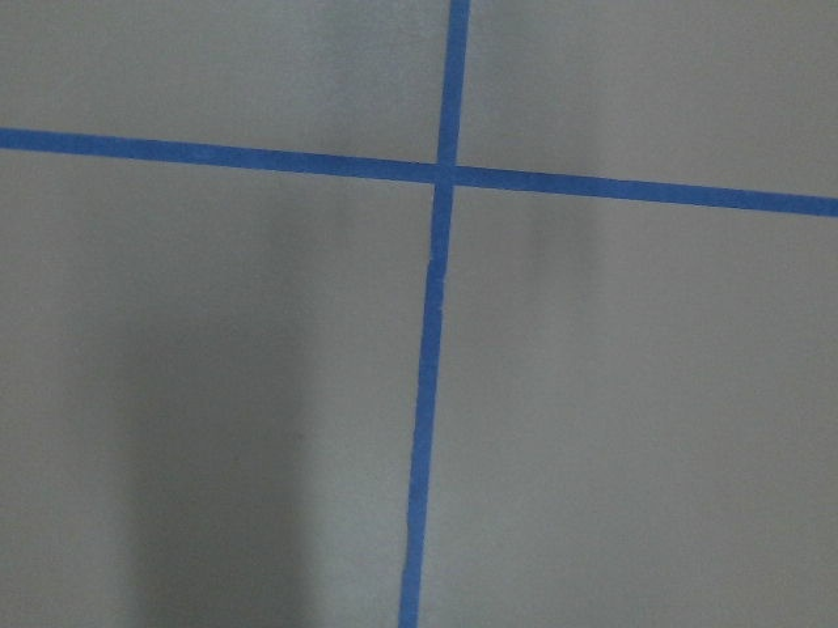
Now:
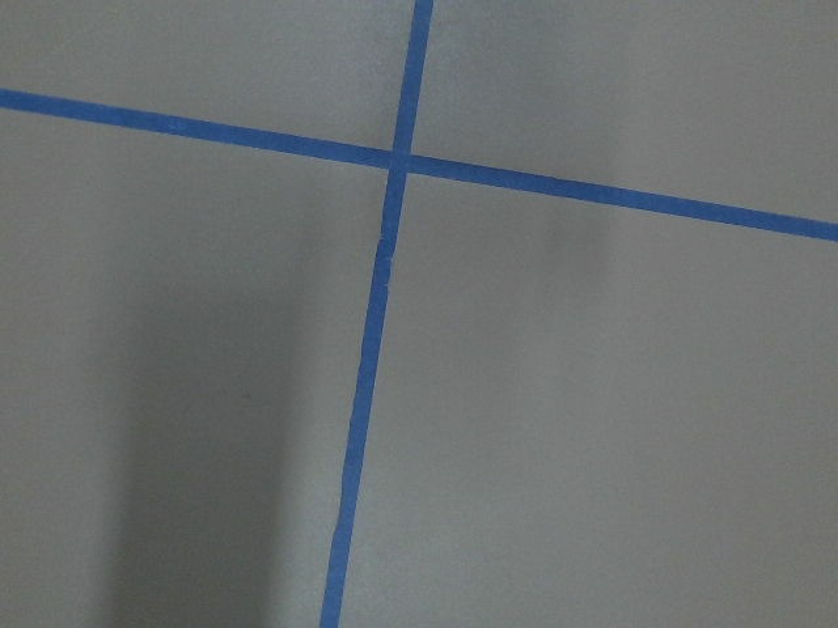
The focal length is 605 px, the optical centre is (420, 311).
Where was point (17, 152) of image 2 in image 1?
[33, 196]
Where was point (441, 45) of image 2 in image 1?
[480, 44]
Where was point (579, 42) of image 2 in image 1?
[627, 30]
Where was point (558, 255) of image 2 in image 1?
[620, 261]
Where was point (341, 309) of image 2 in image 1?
[394, 337]
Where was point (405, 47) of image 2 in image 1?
[441, 50]
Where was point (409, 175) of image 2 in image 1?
[456, 189]
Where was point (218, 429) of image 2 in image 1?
[275, 475]
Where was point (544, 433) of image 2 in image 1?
[617, 450]
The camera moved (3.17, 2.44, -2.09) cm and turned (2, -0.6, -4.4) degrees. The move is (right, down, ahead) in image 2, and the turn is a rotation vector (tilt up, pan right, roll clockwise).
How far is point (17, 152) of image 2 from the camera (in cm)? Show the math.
Match in image 1: (33, 196)
Lens distortion: small
With the camera's turn undone = (33, 196) rotated by (-2, 0.6, 4.4) degrees = (53, 190)
Parallax in y = 190 - 152 = 38 px
Pixels from centre = 190 - 311 = -121 px
Depth = (focal length × move down - pixels from centre × move ahead) / parallax = (605 × 2.44 - (-121) × (-2.09)) / 38 = (1476.2 - 252.89) / 38 = 1223.31 / 38 = 32.2 cm
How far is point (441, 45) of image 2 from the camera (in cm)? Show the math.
Match in image 1: (480, 44)
Lens distortion: small
With the camera's turn undone = (480, 44) rotated by (-2, 0.6, 4.4) degrees = (505, 74)
Parallax in x = 505 - 441 = 64 px
Pixels from centre = 505 - 420 = 85 px
Depth = (focal length × move right - pixels from centre × move ahead) / parallax = (605 × 3.17 - 85 × (-2.09)) / 64 = (1917.85 - (-177.65)) / 64 = 2095.5 / 64 = 32.7 cm
